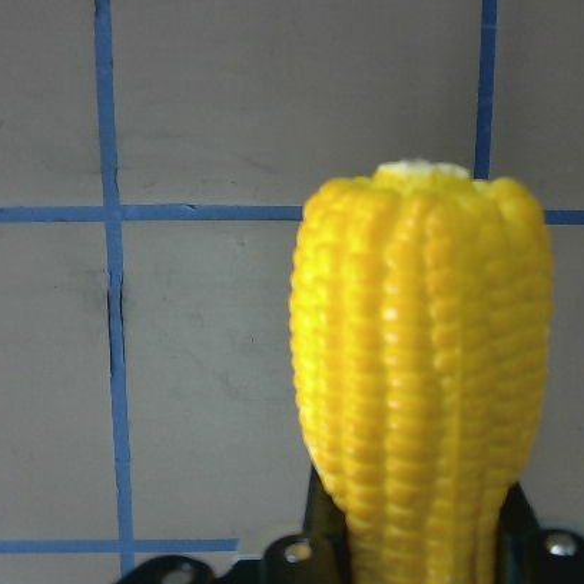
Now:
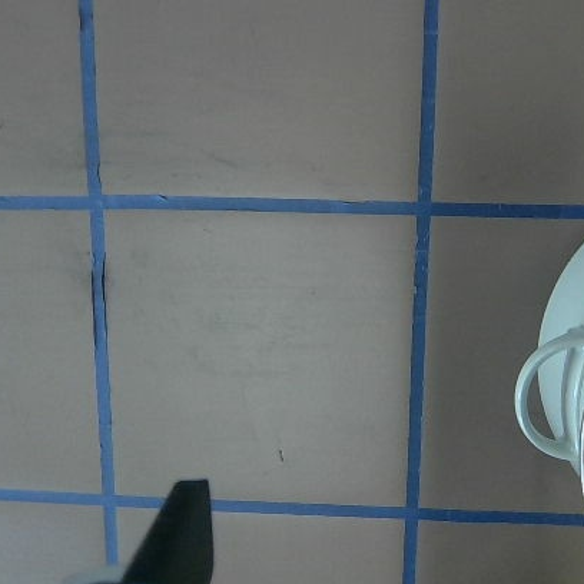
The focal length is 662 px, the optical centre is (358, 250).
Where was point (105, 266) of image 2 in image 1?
[122, 285]
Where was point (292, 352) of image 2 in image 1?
hidden
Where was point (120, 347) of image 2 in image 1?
[140, 375]
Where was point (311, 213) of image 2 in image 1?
hidden
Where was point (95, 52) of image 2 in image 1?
[112, 43]
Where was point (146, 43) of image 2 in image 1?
[173, 34]
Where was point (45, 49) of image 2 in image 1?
[52, 38]
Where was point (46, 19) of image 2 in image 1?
[54, 4]
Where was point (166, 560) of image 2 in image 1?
on the gripper
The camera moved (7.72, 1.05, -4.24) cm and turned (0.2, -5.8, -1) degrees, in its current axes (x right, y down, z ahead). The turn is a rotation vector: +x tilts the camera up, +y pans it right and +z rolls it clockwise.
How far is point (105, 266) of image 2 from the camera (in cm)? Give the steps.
Match in image 1: (122, 285)
Lens distortion: small
Corrected for the turn = (122, 285) rotated by (-0.2, 5.8, 1) degrees = (195, 283)
Shift in x = 195 − 105 = 90 px
Pixels from centre = 195 − 358 = -163 px
Depth = (focal length × move right − pixels from centre × move ahead) / shift = (662 × 7.72 − (-163) × (-4.24)) / 90 = (5110.64 − 691.12) / 90 = 4419.52 / 90 = 49.1 cm
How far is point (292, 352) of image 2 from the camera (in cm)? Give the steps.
Match in image 1: hidden, so can't triangulate
Depth ≈ 49.5 cm
